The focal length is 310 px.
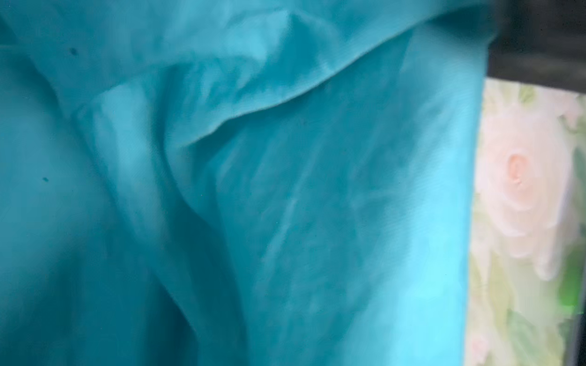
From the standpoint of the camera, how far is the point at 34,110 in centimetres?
12.6

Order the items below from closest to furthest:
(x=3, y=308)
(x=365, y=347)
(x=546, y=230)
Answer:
1. (x=365, y=347)
2. (x=3, y=308)
3. (x=546, y=230)

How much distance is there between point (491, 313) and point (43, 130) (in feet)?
0.853

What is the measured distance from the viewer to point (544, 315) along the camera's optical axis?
0.220m

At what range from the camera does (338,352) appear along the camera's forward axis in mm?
69

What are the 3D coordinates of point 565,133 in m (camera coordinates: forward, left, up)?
(0.271, -0.274, 0.046)

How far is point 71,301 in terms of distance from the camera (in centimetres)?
12.8

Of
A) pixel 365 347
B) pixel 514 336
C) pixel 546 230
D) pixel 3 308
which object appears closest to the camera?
pixel 365 347

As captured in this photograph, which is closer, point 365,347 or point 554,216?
point 365,347

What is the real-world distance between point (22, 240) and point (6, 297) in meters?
0.017

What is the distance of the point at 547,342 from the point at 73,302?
0.298 meters

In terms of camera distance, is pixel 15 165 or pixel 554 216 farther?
pixel 554 216

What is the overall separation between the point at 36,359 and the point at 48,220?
0.043 m

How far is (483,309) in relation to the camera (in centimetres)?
20.1

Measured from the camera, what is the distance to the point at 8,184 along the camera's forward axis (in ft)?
0.407

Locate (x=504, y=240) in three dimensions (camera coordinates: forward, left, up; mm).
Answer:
(217, -162, -42)

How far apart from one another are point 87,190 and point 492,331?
9.59 inches

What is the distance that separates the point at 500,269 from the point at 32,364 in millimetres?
255

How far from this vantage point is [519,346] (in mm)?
206

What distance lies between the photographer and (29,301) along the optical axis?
4.89 inches

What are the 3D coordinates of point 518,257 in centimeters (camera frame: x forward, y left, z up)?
(22.0, -17.7, -5.5)

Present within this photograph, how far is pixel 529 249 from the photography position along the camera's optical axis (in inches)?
8.87

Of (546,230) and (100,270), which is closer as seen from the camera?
(100,270)
